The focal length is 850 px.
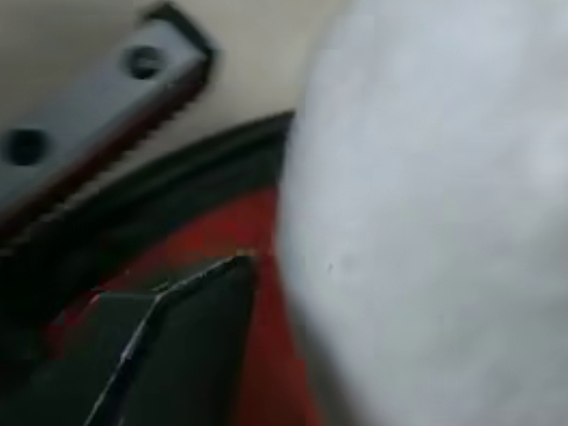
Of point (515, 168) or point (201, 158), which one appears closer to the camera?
point (515, 168)

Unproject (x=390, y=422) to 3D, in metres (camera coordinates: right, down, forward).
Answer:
(0.011, 0.021, 0.085)

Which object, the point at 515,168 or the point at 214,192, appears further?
the point at 214,192

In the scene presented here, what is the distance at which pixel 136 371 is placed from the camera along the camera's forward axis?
72 millimetres

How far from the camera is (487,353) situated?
0.076m

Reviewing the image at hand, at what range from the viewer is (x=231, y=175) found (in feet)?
0.546

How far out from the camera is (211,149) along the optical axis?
16.9cm

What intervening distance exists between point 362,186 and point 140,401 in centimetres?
2.8

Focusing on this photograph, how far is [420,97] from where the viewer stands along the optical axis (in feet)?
0.256

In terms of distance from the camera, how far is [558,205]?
70 mm

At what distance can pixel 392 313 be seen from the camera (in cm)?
8.1

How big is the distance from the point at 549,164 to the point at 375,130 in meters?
0.018

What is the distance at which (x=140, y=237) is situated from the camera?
0.165m

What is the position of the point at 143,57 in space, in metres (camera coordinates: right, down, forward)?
(-0.021, -0.024, 0.136)

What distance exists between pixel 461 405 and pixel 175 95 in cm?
7.6

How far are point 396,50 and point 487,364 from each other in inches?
1.22

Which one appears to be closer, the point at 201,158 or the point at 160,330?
the point at 160,330

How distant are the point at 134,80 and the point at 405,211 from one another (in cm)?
6.6

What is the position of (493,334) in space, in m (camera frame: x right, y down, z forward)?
(0.019, 0.011, 0.076)

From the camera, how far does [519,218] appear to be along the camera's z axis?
0.236 feet
